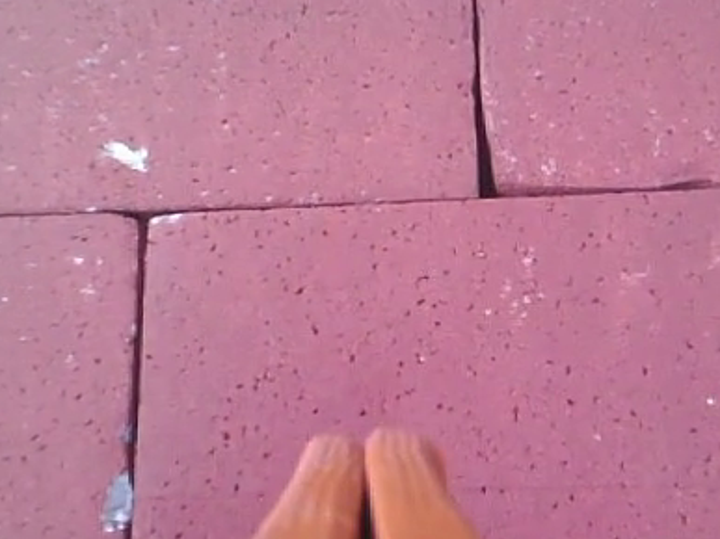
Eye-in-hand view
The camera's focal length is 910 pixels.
Q: distance between the spot at (631, 361) and the spot at (393, 476)?
A: 3.8 inches B: 7.7 inches
B
does the spot at (114, 326) sit further than 28 inches away from the lens
A: No B: Yes
A
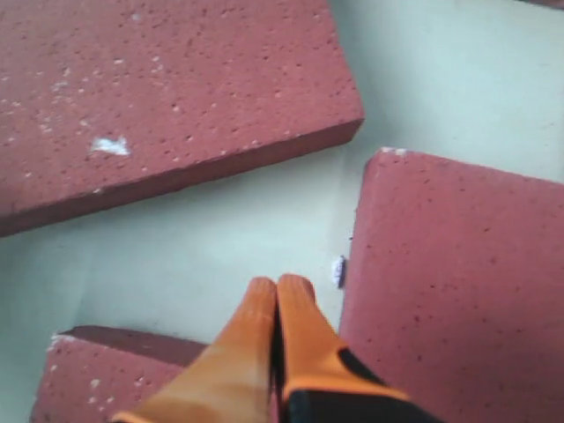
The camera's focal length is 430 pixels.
Q: distance between the spot at (67, 129) and the spot at (454, 374)?
A: 2.1 inches B: 8.2 inches C: 5.2 inches D: 3.3 inches
B
does the spot at (454, 374) sit further than 4 inches away from the lens
A: Yes B: No
A
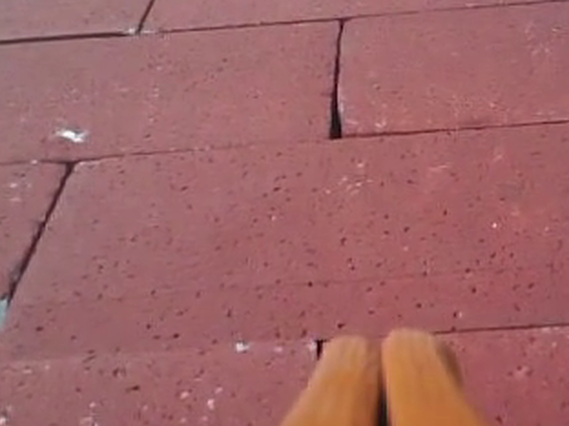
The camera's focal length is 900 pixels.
Q: distance between the spot at (451, 168) and the spot at (64, 423)?
A: 11.2 inches B: 18.4 inches C: 6.8 inches D: 4.2 inches
C
does the spot at (64, 423) sit further than 6.1 inches away from the lens
A: Yes B: No
A
